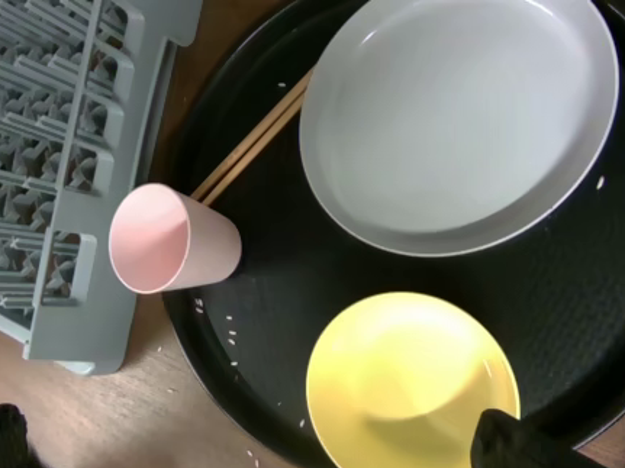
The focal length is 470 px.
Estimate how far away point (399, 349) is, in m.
0.310
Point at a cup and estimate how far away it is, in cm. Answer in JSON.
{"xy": [174, 239], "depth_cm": 35.9}
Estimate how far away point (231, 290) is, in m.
0.396
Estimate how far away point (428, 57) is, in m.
0.323
